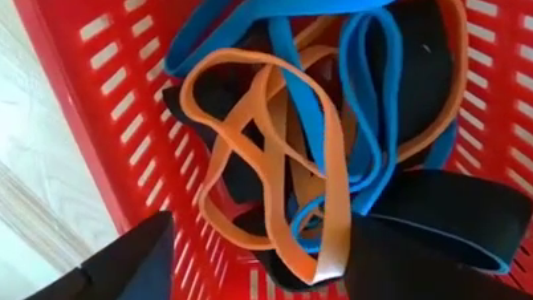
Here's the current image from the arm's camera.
The end effector points straight at the red basket located at x=76, y=93 after shifting 4 centimetres left and 4 centimetres up.
